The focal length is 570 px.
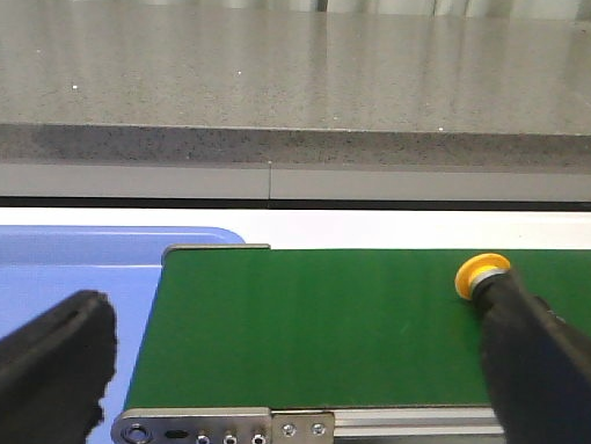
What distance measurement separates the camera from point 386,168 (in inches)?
23.59

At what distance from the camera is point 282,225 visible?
1.958ft

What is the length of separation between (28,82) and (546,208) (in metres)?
0.608

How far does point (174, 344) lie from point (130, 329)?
0.123 m

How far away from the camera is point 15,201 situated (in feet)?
2.006

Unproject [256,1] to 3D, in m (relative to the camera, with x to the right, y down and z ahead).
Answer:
(-0.075, -0.428, 1.093)

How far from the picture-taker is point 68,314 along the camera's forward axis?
0.310ft

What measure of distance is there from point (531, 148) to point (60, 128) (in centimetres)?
47.8

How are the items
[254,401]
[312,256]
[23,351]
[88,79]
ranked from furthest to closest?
[88,79] > [312,256] > [254,401] > [23,351]

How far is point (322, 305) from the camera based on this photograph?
375 mm

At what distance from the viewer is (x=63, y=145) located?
57.4 cm

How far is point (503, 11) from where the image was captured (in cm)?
112.7

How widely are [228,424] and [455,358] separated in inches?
5.35

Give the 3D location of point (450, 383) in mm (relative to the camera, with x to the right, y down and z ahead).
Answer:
(86, 89, 319)

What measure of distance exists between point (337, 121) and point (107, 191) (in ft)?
0.843

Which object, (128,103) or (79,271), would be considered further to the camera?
(128,103)

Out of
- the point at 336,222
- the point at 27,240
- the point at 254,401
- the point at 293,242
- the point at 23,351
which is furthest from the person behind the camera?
the point at 336,222

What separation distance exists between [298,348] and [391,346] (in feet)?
0.183

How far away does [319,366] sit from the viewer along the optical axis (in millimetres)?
327

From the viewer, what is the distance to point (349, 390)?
313 millimetres

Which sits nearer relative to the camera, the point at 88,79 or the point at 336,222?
the point at 336,222

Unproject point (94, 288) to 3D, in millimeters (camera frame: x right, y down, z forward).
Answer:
(-170, 56, 489)

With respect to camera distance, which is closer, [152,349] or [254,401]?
[254,401]
